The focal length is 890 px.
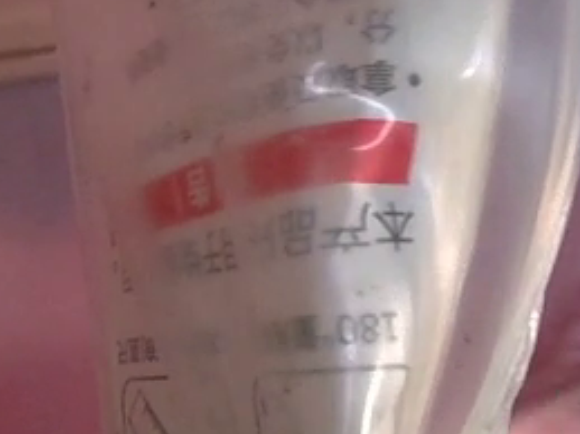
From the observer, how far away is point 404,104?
87mm

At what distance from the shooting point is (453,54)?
89 mm

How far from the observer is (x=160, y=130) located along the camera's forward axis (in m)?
0.101

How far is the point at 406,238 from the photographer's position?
86mm

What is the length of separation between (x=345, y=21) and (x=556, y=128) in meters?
0.025

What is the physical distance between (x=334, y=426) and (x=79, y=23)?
0.206 ft

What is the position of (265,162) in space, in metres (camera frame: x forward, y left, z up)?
(0.090, 0.002, 0.005)

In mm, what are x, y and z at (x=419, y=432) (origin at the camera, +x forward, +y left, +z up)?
(87, -13, -22)

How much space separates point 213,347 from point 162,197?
1.8 centimetres

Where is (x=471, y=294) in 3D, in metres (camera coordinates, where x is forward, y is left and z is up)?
(0.090, -0.019, -0.008)

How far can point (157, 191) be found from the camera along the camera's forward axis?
10.1 cm

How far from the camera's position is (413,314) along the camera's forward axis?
0.281 feet

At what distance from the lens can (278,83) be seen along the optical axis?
0.091 meters

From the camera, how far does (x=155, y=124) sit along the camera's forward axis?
4.03 inches

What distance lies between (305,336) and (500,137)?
0.029 metres

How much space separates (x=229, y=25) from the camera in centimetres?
9.6

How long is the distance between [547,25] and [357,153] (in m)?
0.026
